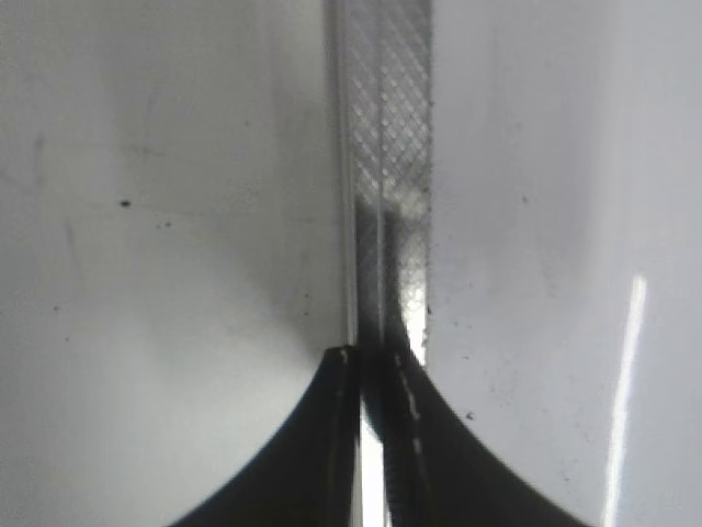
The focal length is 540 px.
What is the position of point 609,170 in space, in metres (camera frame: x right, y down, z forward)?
(0.053, -0.015, 0.112)

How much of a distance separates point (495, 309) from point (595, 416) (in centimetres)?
4.1

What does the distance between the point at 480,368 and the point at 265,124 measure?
0.072 meters

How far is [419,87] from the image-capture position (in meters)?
0.102

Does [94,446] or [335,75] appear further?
[94,446]

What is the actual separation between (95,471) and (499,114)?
120 mm

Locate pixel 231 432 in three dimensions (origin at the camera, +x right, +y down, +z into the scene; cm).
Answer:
(-2.8, 4.4, 12.9)

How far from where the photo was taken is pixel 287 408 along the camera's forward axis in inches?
5.06

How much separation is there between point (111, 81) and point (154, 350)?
5.7 centimetres

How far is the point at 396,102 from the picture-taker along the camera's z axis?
10.2cm

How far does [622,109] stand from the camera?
0.108m

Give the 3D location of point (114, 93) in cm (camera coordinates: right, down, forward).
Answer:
(-4.4, -2.8, 10.1)

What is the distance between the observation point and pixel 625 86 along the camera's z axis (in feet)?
0.350

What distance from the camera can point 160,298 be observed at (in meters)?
0.116

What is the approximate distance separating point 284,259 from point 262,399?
0.036 metres

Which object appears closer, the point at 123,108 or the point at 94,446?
the point at 123,108

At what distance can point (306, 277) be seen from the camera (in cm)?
11.6

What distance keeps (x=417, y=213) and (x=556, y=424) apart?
66 millimetres

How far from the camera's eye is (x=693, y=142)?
0.369 ft

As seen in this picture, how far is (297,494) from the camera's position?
68mm
